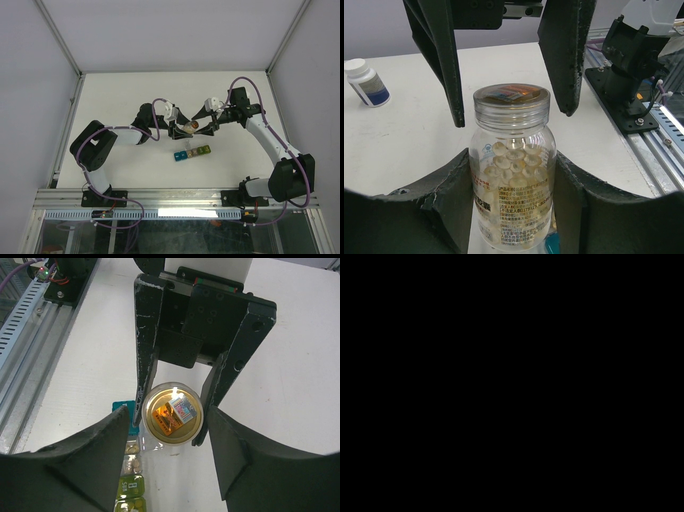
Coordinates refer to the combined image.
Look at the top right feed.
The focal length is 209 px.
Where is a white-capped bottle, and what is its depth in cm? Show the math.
Pixel: (365, 82)
Edges: (354, 90), (377, 74)
Span in the image = √((377 − 354)² + (90 − 74)²) = 28 px
Actual span ≈ 5.2 cm
Distance = focal length × actual span / span in the image = 209 × 5.2 / 28 = 38.8 cm
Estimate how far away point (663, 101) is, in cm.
42.4
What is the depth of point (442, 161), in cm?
33.7
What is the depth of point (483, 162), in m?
0.104
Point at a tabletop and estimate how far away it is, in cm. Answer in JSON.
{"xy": [414, 132], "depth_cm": 37.9}
